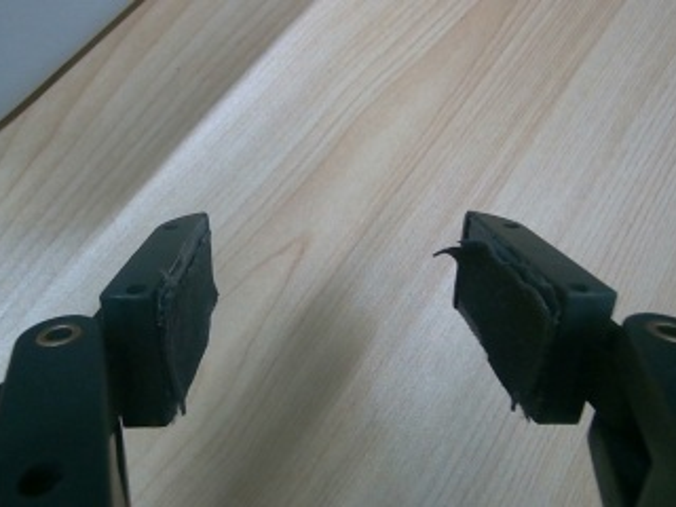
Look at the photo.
### Identify the one closer to the camera: the spot at [311, 89] or the spot at [267, 404].
The closer one is the spot at [267, 404].

### Identify the one closer to the camera: the spot at [100, 74] or the spot at [552, 360].
The closer one is the spot at [552, 360].

### Identify the one closer to the camera: the spot at [140, 146] or the spot at [446, 123].
The closer one is the spot at [140, 146].

